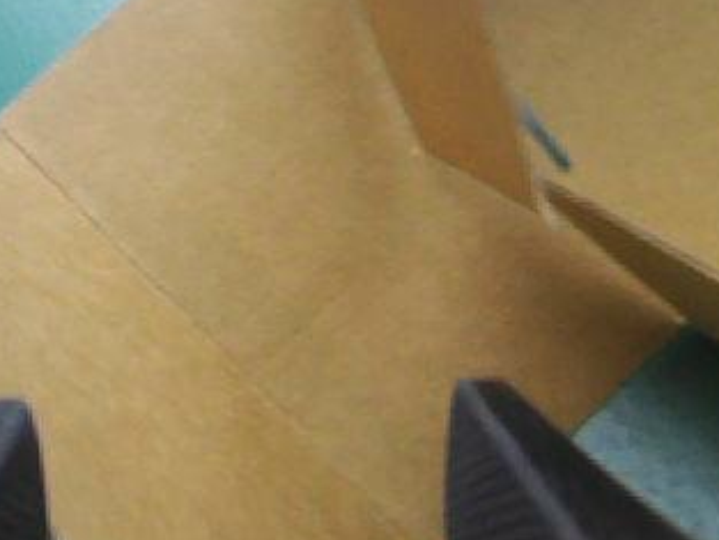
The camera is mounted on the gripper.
Operator: In this photo, does pixel (325, 469) lie less than 60 cm from the point the shot was taken from?
Robot: yes
Operator: In this photo, does pixel (573, 253) lie less than 15 cm from the point the shot was taken from?
Robot: no
Operator: In this photo, does pixel (423, 226) lie less than 52 cm from the point the shot was taken from?
Robot: yes
Operator: In this photo, does pixel (614, 359) lie less than 50 cm from the point the shot was taken from?
Robot: yes
Operator: In this photo, does pixel (543, 490) lie less than 22 cm from the point the shot was taken from?
Robot: yes
